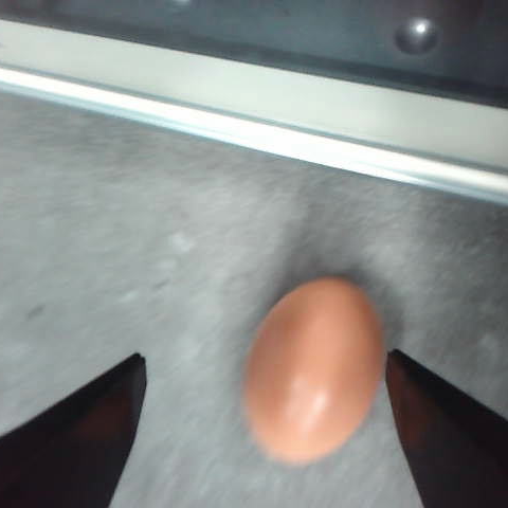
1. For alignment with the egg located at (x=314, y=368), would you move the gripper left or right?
right
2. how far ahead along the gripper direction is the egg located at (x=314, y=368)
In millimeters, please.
19 millimeters
